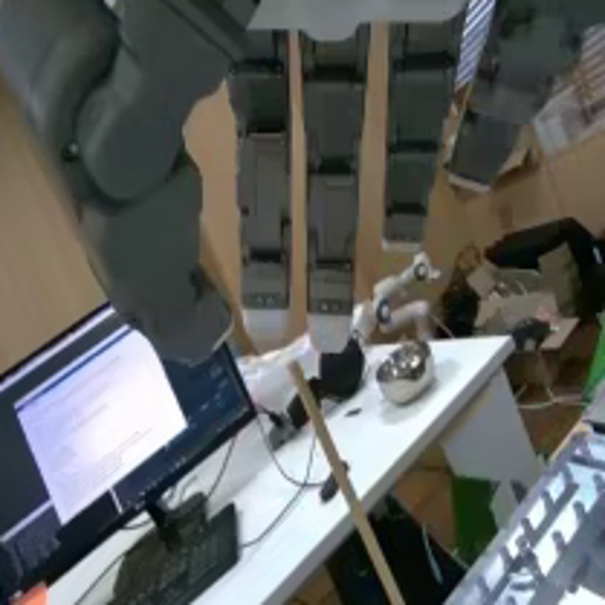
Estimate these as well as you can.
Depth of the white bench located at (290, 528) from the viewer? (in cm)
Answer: 60.6
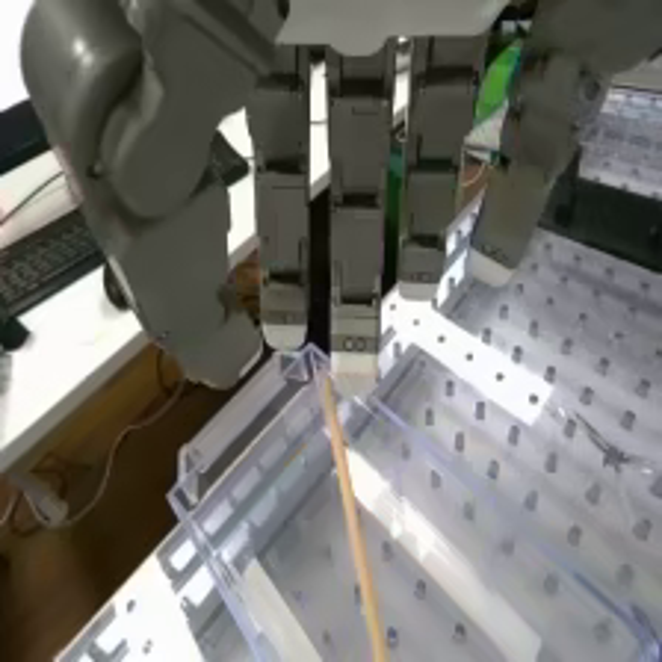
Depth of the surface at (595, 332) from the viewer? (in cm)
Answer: 30.2
